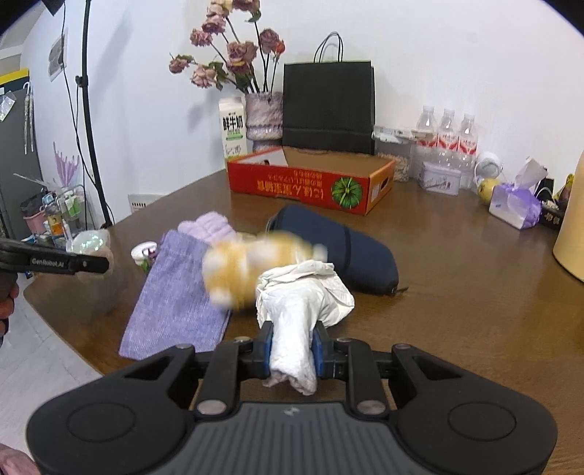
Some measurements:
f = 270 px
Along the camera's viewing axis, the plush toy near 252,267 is 21 cm out.
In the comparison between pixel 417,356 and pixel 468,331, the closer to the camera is pixel 417,356.
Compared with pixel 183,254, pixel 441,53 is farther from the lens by 24 cm.
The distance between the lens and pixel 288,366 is 10 cm.
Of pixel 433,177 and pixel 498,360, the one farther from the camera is pixel 433,177.
